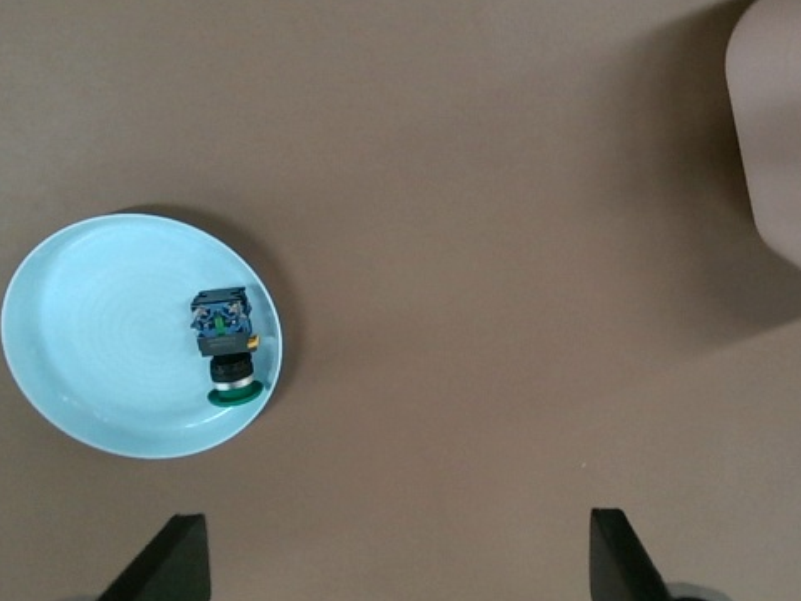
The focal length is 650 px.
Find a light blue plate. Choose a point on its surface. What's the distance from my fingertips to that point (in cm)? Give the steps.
Where the fingertips would meet: at (403, 522), depth ≈ 16.4 cm
Light blue plate: at (99, 344), depth ≈ 46.0 cm
Forward = object depth - fingertip depth = 46.0 - 16.4 = 29.6 cm
Right of the fingertips ≈ -23.6 cm
Down from the fingertips ≈ -1.4 cm
Total distance = √(forward² + right² + down²) = √(29.6² + (-23.6)² + (-1.4)²) = 37.9 cm
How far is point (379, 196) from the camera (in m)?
0.45
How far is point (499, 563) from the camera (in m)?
0.57
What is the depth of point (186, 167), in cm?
42.9
